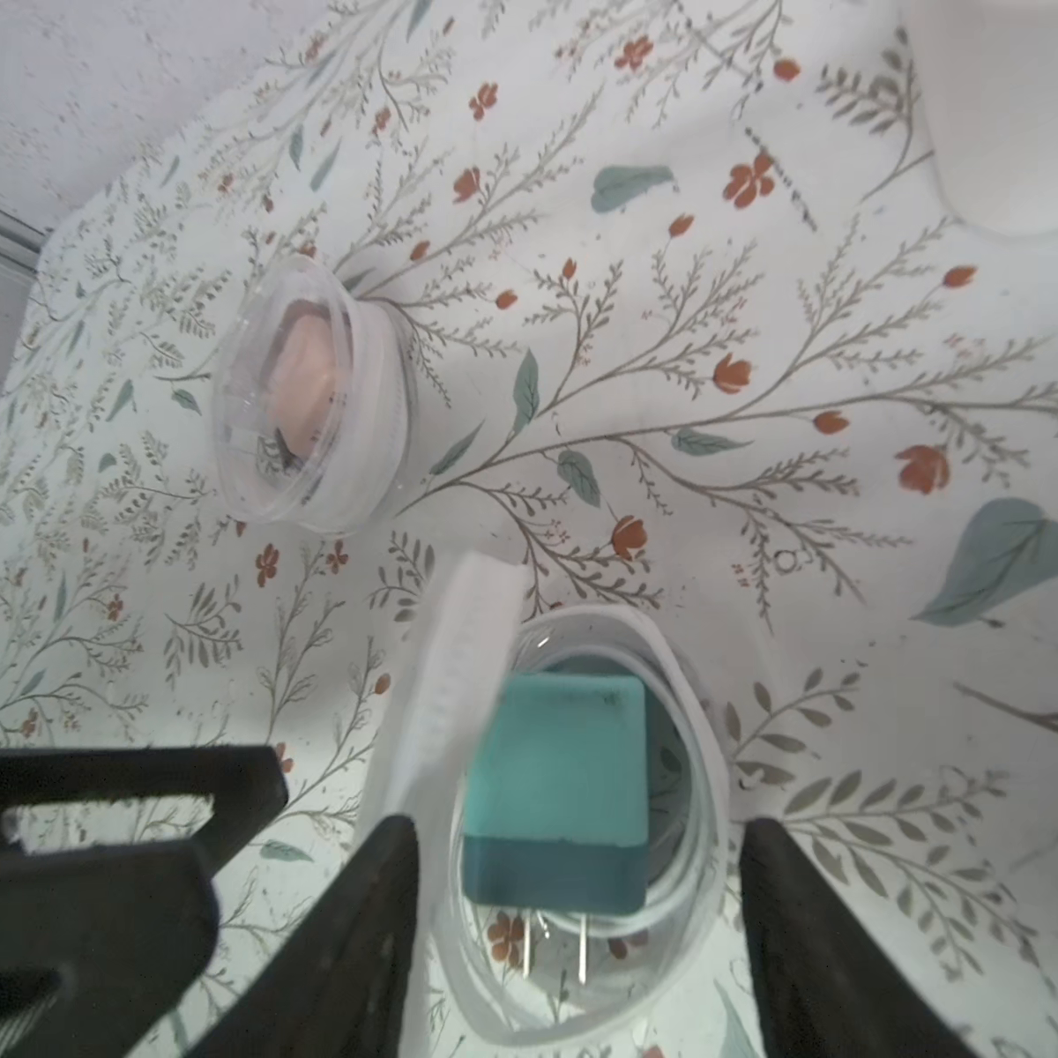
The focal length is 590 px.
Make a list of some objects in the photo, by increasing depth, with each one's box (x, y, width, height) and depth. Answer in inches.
1. clear plastic container: [433, 606, 295, 441]; 6.4 in
2. clear plastic container: [210, 256, 205, 278]; 8.7 in

